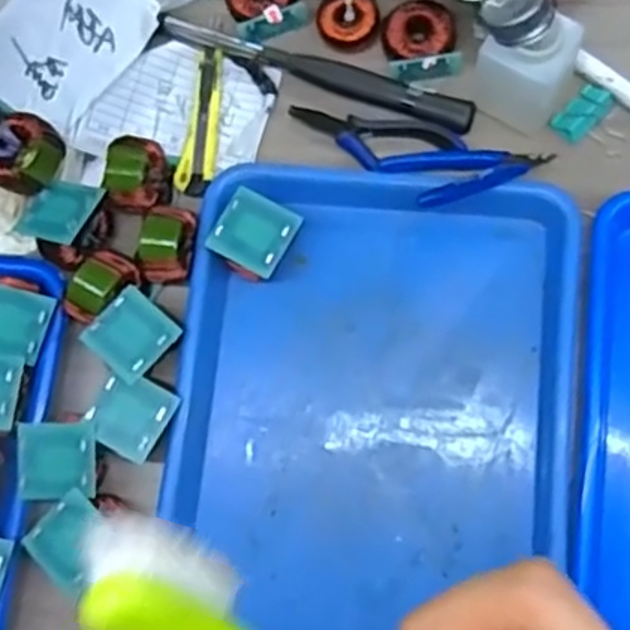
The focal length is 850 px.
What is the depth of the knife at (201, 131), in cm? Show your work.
Edge pixels: (220, 51), (188, 194)
True size parallel to the image plane ≈ 10.4 cm
Size in pixels = sqrt((220 - 188)^2 + (194 - 51)^2) = 147 px
Distance = focal length * true size / size in pixels = 850 * 10.4 / 147 = 60.1 cm
